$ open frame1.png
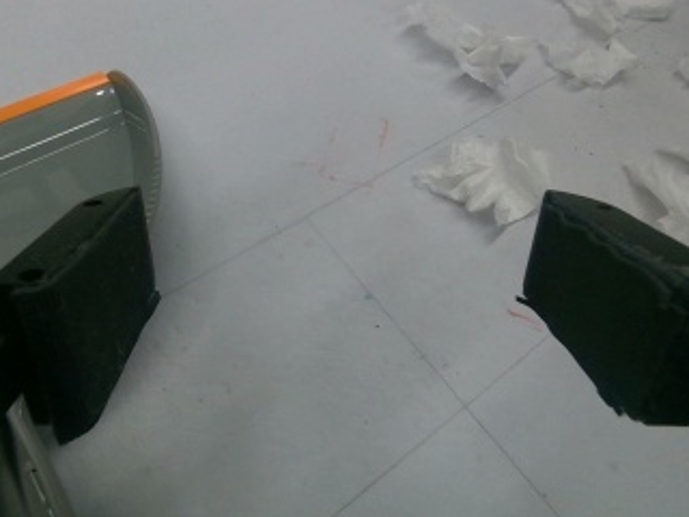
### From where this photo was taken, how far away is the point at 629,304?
75 millimeters.

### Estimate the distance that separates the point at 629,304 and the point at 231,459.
116 millimeters.

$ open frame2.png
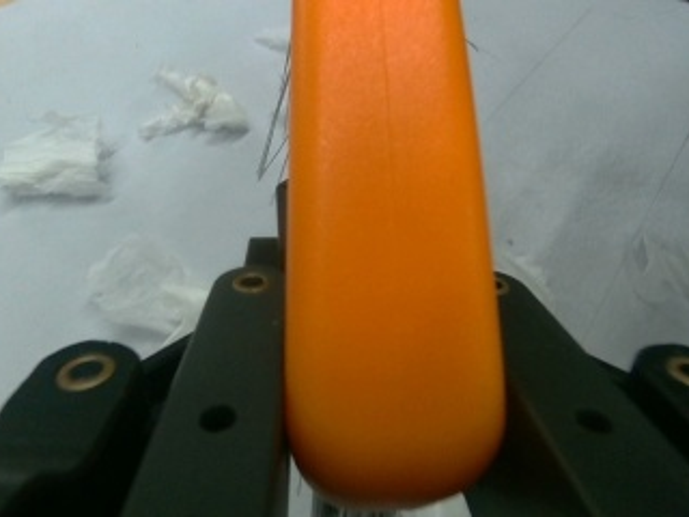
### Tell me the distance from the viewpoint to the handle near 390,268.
66 millimeters.

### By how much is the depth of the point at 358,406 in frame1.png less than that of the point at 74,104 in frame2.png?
90 millimeters.

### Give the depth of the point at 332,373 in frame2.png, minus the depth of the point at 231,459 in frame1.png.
-78 millimeters.

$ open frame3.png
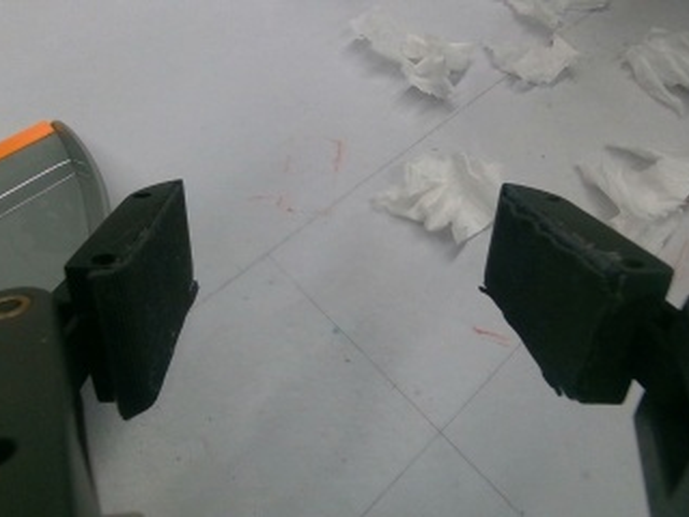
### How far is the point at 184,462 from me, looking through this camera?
147 millimeters.

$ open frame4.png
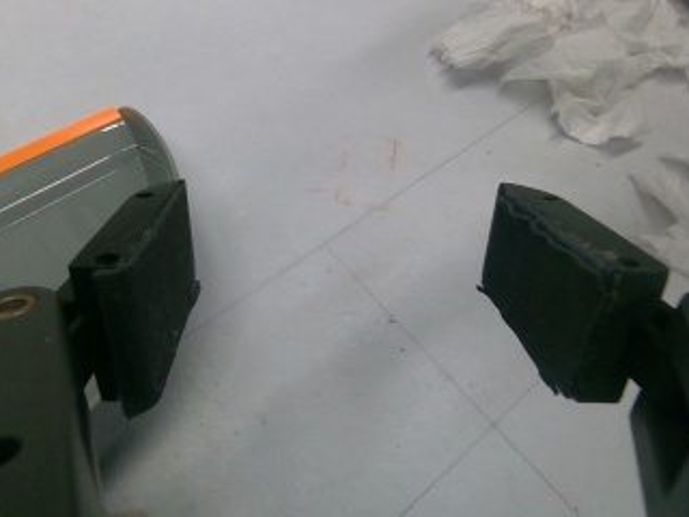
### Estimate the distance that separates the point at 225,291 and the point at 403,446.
86 millimeters.

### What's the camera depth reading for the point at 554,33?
275 millimeters.

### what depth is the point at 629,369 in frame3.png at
84 millimeters.

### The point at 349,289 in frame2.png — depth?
65 millimeters.

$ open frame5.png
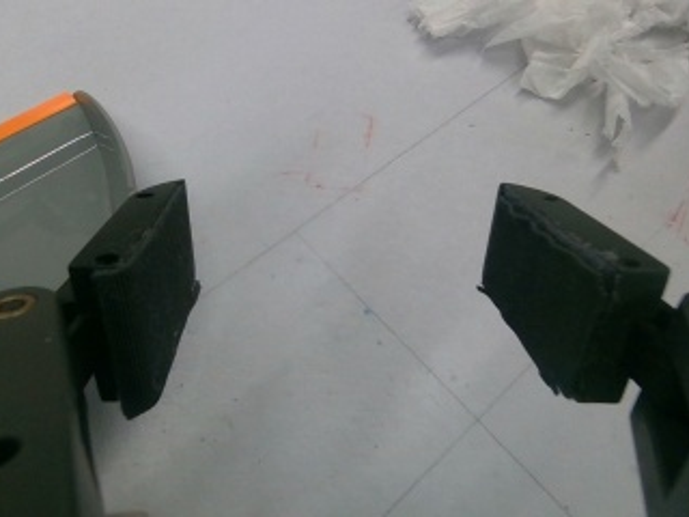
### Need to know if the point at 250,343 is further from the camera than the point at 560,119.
No.

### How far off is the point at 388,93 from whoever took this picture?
217 millimeters.

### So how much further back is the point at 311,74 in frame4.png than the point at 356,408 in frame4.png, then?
86 millimeters.

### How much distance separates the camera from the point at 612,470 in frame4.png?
157 millimeters.

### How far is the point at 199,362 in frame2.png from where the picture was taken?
66 millimeters.

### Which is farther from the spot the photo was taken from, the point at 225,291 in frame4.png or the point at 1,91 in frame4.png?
The point at 1,91 in frame4.png.

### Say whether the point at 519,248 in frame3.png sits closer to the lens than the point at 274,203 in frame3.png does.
Yes.

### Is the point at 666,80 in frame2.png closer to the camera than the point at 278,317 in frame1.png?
No.

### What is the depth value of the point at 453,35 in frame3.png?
263 millimeters.

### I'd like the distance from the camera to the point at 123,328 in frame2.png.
175 millimeters.

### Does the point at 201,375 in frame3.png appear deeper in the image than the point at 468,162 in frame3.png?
No.

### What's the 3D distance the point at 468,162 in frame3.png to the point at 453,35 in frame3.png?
101 millimeters.

